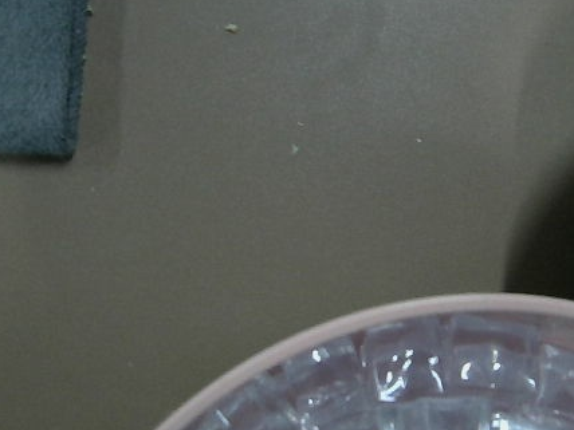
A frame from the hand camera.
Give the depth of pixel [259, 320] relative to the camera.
around 23 cm
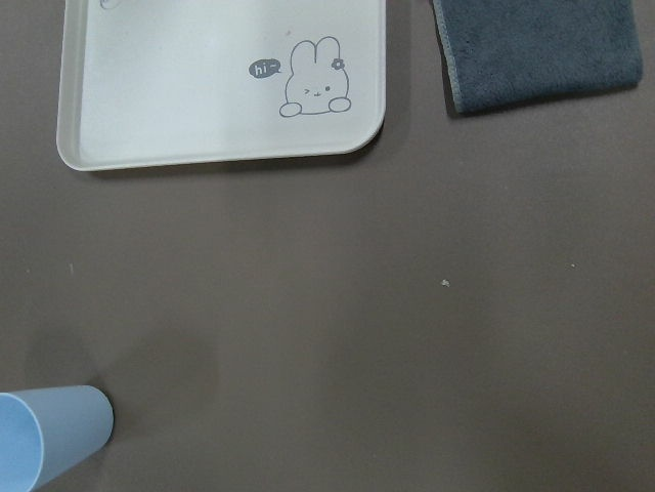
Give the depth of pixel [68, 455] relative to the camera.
around 35 cm
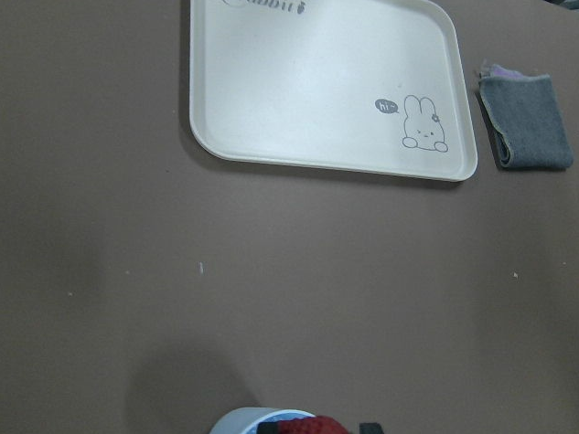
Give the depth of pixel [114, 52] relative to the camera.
around 34 cm
